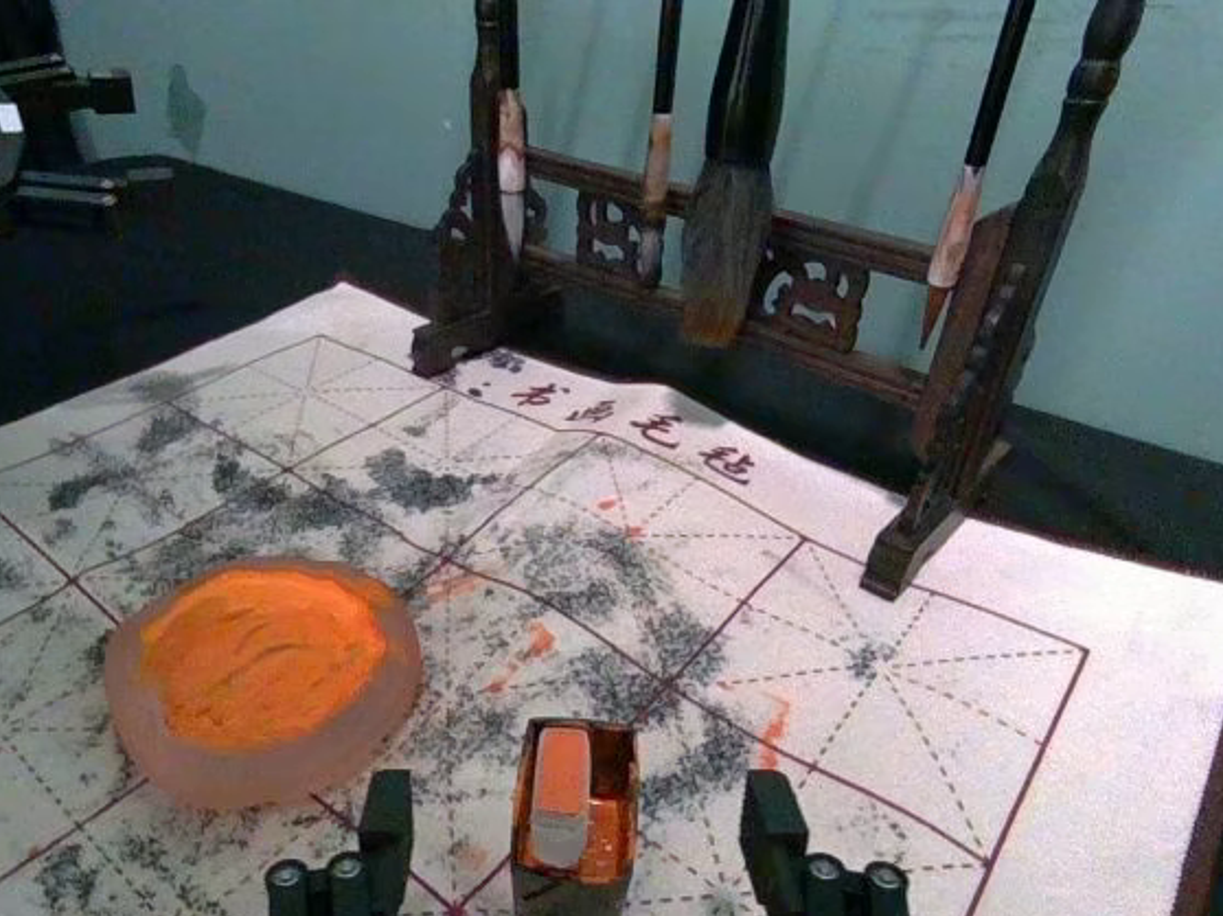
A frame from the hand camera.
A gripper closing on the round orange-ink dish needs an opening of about 3.6 inches.
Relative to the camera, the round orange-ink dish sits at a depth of 10.3 inches.
